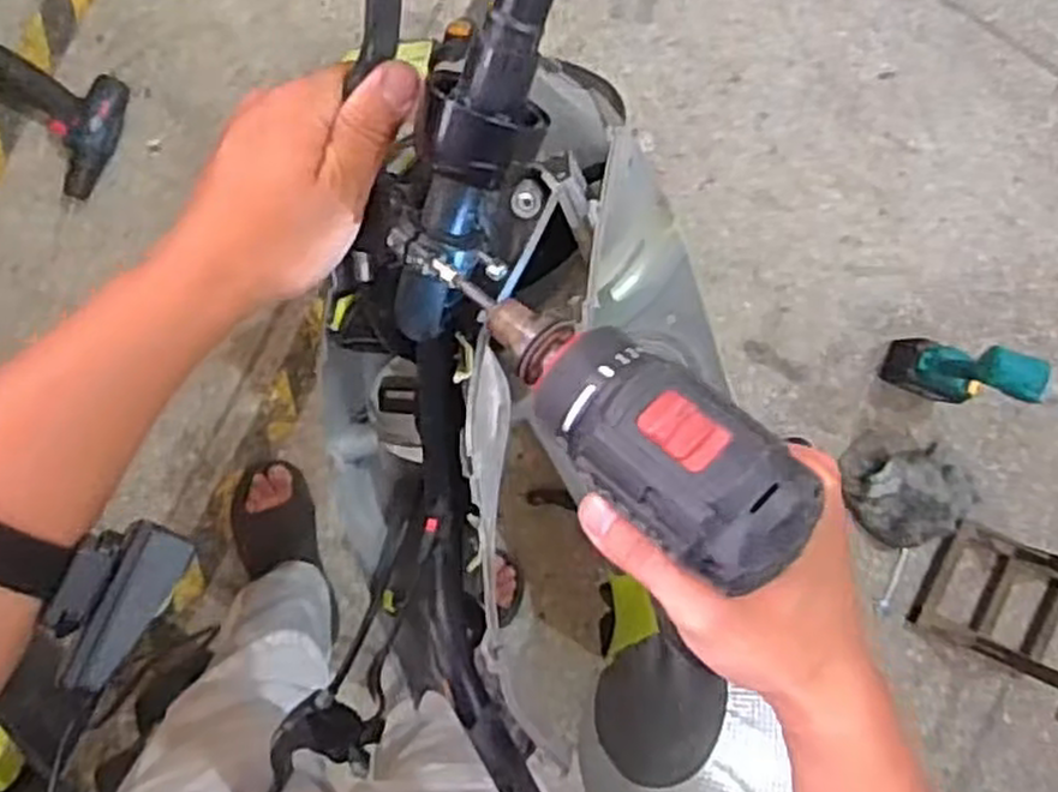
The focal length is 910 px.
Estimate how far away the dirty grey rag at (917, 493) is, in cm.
154.6
